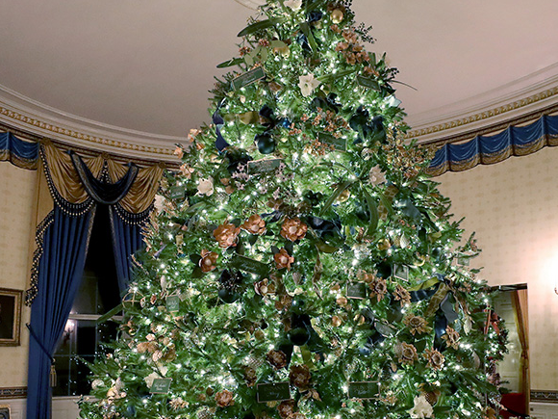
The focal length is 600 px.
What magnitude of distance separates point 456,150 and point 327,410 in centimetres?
610

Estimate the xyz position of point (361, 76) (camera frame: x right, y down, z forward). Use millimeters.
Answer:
(511, -791, 3775)

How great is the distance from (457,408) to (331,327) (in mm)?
982

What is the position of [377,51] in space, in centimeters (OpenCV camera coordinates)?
(112, -172, 692)

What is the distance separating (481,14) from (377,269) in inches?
152

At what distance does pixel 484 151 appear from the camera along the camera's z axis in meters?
8.21

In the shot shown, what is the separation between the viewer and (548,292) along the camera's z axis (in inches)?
280

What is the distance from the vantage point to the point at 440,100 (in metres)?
8.15

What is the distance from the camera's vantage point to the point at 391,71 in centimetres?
403

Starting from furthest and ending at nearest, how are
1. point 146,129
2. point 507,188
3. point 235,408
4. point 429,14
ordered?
point 146,129, point 507,188, point 429,14, point 235,408

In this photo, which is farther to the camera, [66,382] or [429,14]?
[66,382]

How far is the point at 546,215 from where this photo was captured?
7325 millimetres

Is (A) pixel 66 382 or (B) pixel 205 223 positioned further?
(A) pixel 66 382

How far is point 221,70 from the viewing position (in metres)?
7.82

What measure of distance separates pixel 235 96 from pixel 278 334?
1.55 metres

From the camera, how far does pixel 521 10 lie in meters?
6.10

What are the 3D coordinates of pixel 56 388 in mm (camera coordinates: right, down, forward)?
(-3238, 2627, 8621)

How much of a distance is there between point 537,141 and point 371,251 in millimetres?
5090

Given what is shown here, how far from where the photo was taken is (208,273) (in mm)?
3600

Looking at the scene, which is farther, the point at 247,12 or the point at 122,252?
the point at 122,252

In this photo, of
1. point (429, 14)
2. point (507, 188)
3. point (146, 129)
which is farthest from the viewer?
point (146, 129)

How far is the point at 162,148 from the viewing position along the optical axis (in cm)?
962

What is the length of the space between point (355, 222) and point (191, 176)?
1.24 meters
